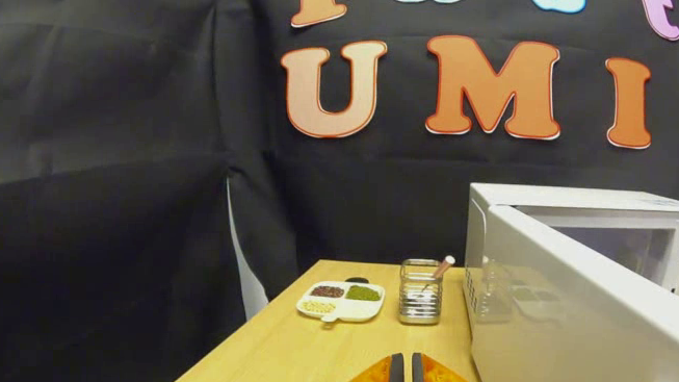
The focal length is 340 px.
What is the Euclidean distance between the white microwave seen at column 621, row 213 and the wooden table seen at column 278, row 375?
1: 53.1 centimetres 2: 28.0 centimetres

1: 53.1 centimetres

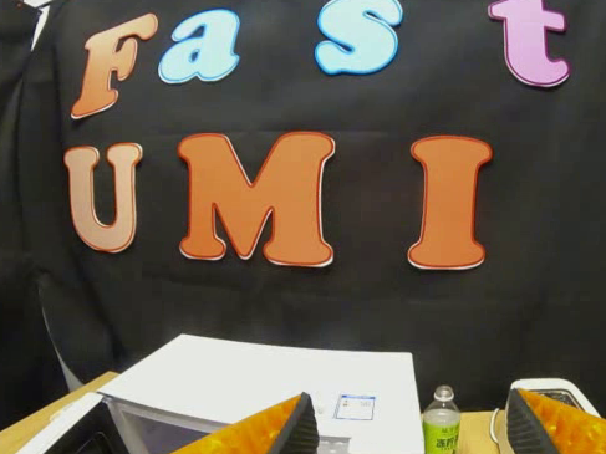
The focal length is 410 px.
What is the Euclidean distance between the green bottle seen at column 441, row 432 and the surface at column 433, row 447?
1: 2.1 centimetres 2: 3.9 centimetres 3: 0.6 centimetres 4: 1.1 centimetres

2: 3.9 centimetres

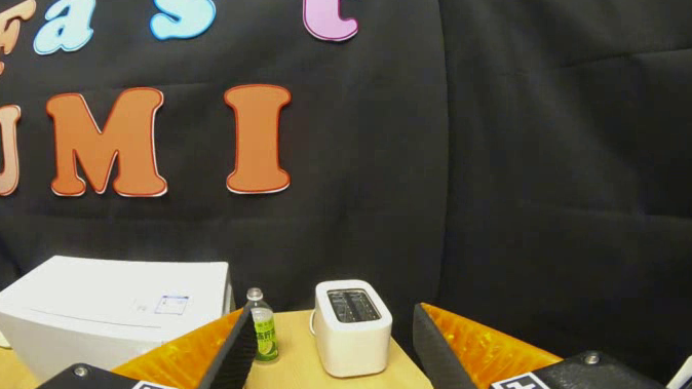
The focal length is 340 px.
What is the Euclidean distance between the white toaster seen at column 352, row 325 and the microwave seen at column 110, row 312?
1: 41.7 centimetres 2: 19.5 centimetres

1: 41.7 centimetres

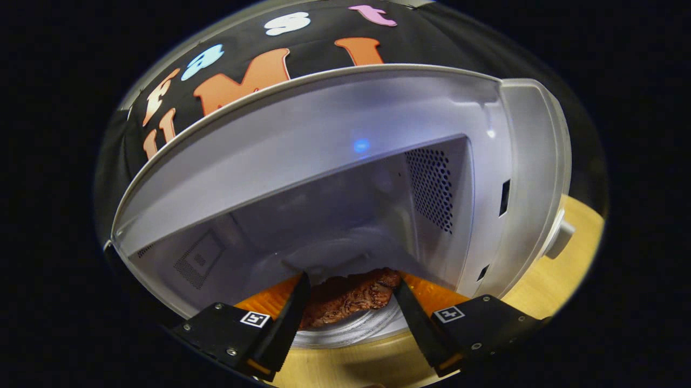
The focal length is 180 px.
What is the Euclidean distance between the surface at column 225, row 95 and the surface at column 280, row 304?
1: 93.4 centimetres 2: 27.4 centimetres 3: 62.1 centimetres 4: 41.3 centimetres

3: 62.1 centimetres

